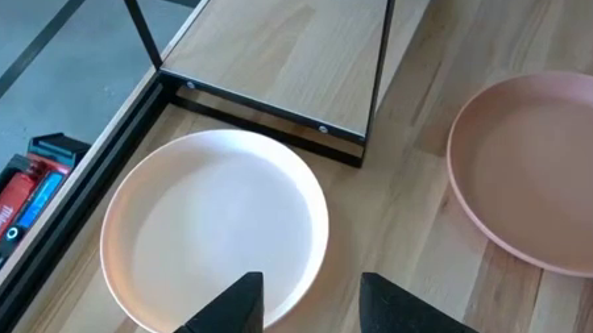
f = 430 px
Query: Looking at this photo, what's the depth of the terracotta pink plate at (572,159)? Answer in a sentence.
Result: The camera sees the terracotta pink plate at a depth of 36.1 centimetres.
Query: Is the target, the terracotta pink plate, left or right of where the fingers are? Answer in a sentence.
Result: In the photo, the terracotta pink plate is found to the right of the gripper.
